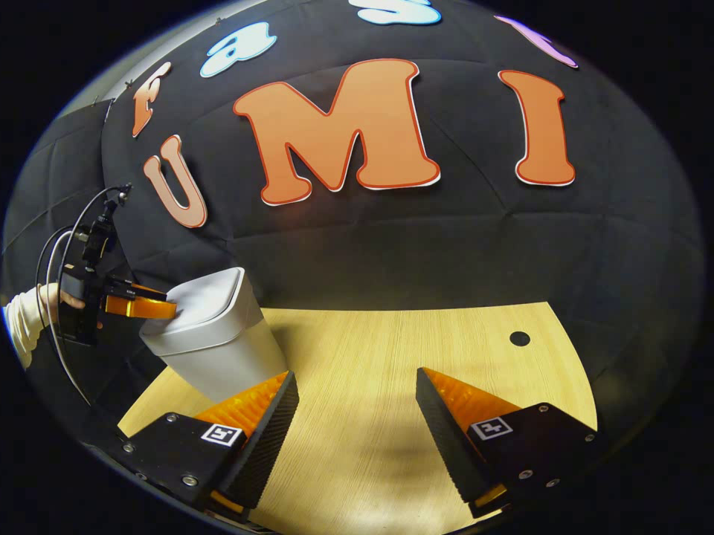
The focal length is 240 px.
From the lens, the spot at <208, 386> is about 42.2 centimeters away.
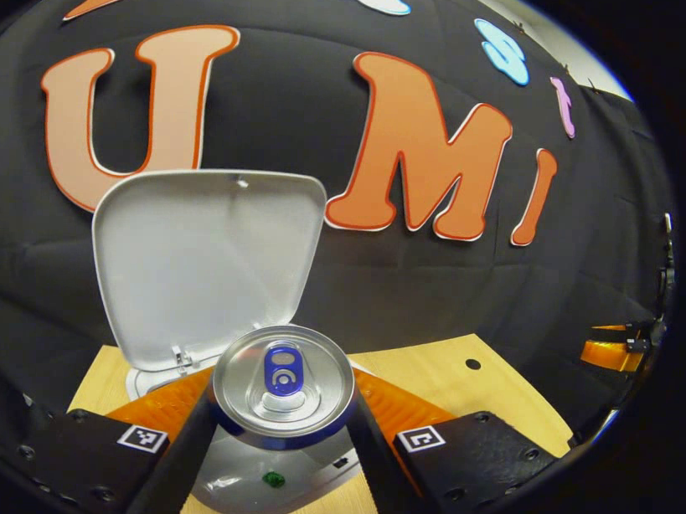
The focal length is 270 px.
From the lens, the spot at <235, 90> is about 24.5 centimeters away.
